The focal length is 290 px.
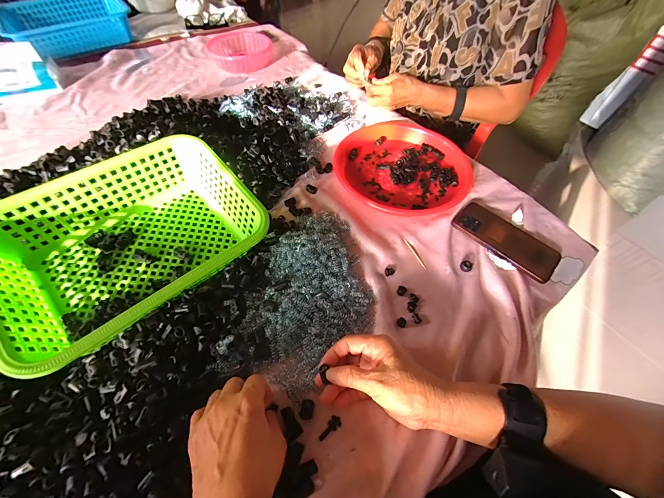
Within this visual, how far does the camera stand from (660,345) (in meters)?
0.935

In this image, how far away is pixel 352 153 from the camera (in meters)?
0.588

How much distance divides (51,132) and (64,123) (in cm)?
3.3

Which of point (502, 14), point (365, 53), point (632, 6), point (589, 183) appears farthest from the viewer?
point (589, 183)

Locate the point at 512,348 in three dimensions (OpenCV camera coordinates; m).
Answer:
(0.235, 0.130, 0.379)

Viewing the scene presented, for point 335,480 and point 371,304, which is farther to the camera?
point 371,304

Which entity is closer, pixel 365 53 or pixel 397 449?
pixel 397 449

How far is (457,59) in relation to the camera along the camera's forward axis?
2.135 ft

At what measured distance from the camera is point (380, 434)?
0.307m

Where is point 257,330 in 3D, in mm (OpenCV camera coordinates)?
(-96, 105, 371)

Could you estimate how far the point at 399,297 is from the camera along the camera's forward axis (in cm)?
42.0

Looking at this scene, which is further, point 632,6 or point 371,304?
point 632,6

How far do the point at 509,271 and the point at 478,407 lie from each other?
24.6cm

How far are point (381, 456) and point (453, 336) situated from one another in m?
0.172

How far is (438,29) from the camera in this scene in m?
0.651

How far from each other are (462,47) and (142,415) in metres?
0.847

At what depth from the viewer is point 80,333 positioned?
34.8cm

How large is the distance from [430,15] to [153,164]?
67.4cm

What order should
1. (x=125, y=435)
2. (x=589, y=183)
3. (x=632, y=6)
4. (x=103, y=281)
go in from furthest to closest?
(x=589, y=183), (x=632, y=6), (x=103, y=281), (x=125, y=435)

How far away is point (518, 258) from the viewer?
17.72 inches

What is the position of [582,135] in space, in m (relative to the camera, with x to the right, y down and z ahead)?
(1.330, -0.600, 1.541)

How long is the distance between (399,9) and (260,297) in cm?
81.7

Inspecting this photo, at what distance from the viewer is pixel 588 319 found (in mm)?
949
